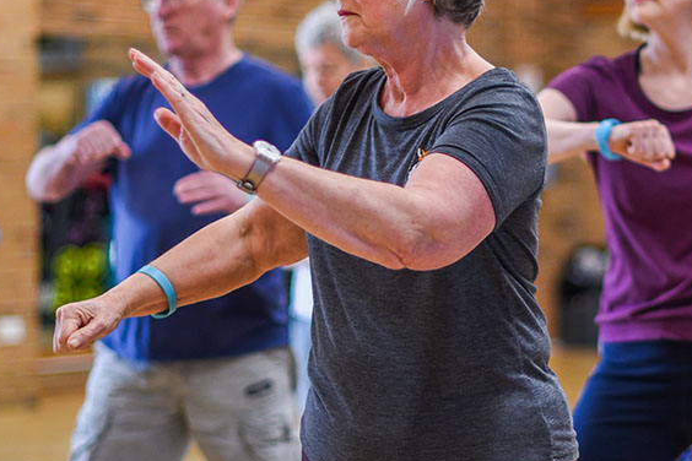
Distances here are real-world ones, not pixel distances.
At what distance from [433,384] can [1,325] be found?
751 cm

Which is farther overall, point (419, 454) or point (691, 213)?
point (691, 213)

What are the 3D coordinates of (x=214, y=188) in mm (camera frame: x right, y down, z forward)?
(-285, -92, 3562)

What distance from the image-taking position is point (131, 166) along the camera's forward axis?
157 inches

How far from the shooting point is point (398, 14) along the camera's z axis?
84.5 inches

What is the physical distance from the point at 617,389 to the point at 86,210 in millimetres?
7005

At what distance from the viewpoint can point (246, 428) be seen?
3905mm

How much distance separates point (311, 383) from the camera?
2308mm

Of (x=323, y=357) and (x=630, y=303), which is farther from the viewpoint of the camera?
(x=630, y=303)

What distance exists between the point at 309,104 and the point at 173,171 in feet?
1.29

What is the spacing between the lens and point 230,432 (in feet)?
12.8

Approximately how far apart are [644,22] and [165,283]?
141 cm

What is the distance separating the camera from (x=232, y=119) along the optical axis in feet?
13.1

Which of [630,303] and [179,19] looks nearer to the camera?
[630,303]

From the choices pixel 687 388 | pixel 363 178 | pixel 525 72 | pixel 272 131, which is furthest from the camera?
pixel 525 72

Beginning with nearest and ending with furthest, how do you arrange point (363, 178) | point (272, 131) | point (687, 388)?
1. point (363, 178)
2. point (687, 388)
3. point (272, 131)

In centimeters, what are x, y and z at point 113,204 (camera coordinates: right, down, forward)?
(-58, -7, 413)

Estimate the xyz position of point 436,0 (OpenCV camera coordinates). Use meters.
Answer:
(0.12, -0.30, 2.16)

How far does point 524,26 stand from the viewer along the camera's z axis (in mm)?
12733

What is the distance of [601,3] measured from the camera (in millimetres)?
13109

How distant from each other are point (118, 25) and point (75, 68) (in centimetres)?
64

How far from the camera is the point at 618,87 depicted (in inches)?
130

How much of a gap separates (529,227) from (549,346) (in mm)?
206
